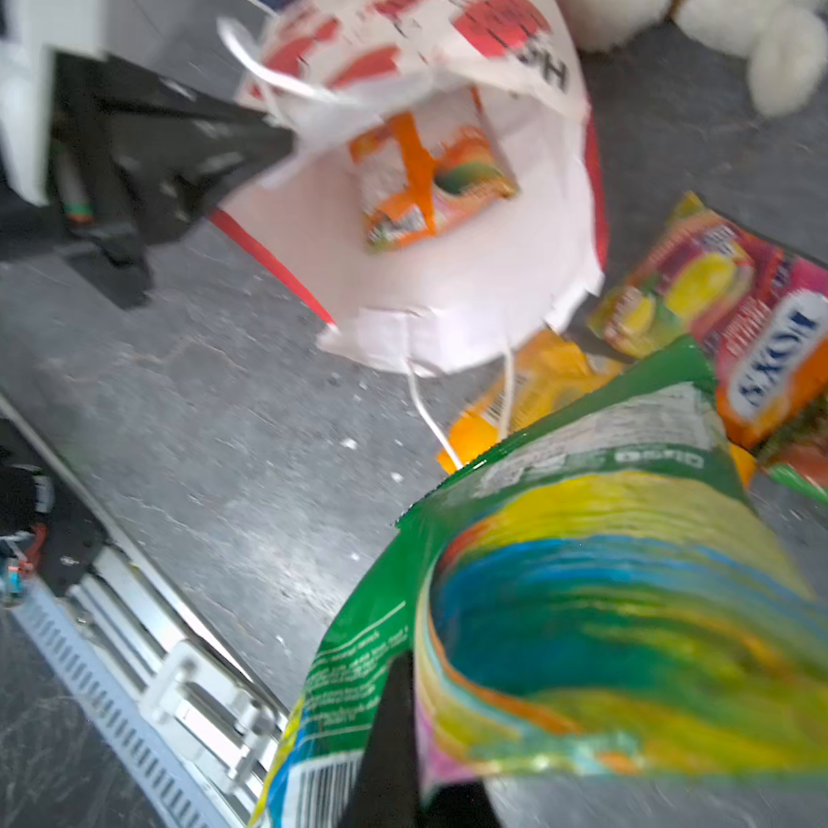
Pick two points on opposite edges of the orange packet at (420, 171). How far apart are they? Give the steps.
Actual size ≈ 11.6 cm
Edges: (361, 197), (491, 142)
Apparent size = √((491 - 361)² + (197 - 142)²) = 141 px
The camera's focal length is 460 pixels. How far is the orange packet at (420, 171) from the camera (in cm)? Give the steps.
Distance from the camera = focal length · actual size / apparent size = 460 · 11.6 / 141 = 37.8 cm
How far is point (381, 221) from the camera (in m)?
0.392
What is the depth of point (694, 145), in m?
0.391
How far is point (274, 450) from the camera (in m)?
0.425
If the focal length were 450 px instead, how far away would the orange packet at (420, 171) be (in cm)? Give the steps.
Distance from the camera = focal length · actual size / apparent size = 450 · 11.6 / 141 = 37.0 cm
